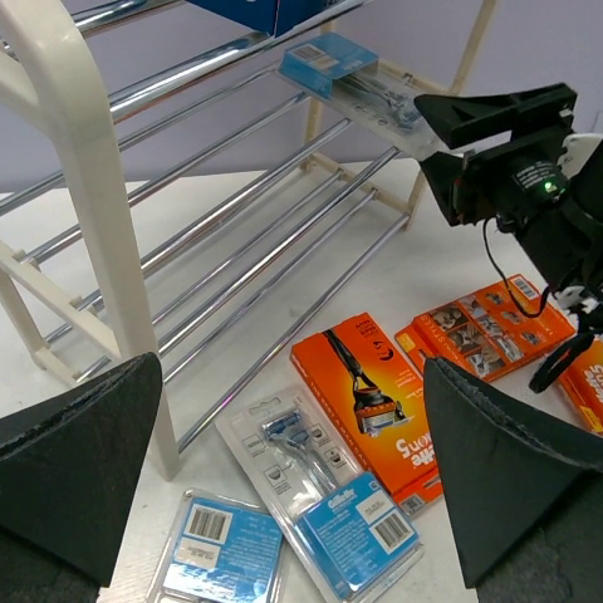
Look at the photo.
Query: Suppose you stand behind the camera facing the same way. Which shoulder, left or right, is the chrome rod located at [205, 421] farther from?
Result: right
Query: After a quarter turn to the left, which edge would the chrome rod located at [205, 421] be closer to, the top or bottom?
Result: bottom
Query: If the gripper moved left, as seen from its wrist camera, would that carry it toward the orange pack located at [479, 332]?
Result: no
